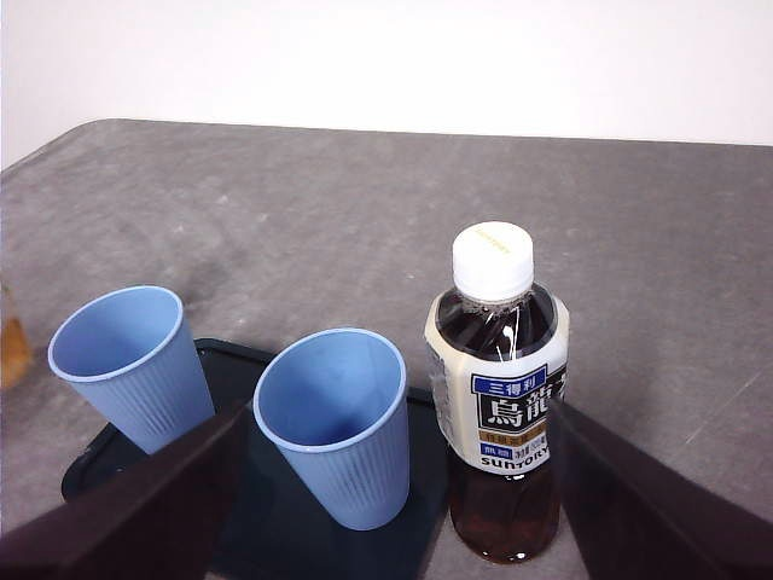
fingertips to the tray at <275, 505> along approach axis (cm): 17.7
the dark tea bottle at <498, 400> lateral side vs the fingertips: right
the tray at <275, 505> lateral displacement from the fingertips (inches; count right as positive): -3.1
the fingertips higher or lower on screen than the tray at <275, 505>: higher
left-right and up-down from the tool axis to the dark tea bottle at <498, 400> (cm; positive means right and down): 4.0, 4.9
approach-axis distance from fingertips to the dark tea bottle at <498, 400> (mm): 83
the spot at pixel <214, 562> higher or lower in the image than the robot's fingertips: lower
